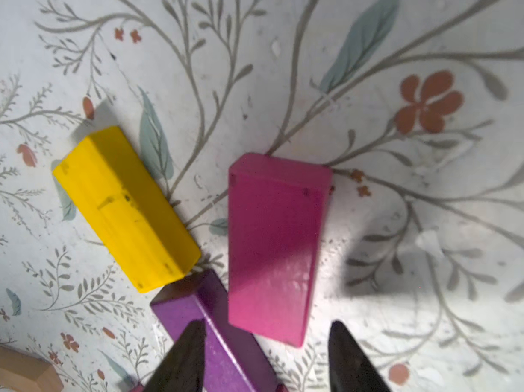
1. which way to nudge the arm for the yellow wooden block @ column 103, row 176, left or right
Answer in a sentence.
To center on the yellow wooden block @ column 103, row 176, the arm must translate left.
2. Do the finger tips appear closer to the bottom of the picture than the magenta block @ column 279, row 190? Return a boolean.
True.
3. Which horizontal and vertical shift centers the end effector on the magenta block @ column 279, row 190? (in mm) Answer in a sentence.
To face the magenta block @ column 279, row 190 head-on, the hand should translate 2 millimetres right and 48 millimetres up.
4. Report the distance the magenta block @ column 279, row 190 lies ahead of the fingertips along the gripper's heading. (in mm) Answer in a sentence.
Looking down the gripper's axis, the fingertips are behind the magenta block @ column 279, row 190 by 7 millimetres.
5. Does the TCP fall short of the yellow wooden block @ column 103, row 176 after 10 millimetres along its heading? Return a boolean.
True
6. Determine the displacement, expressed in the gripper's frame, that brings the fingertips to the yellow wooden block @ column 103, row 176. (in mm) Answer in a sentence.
Measured from the fingertips in the gripper's own frame, the yellow wooden block @ column 103, row 176 lies 60 millimetres left, 41 millimetres up and 29 millimetres forward.
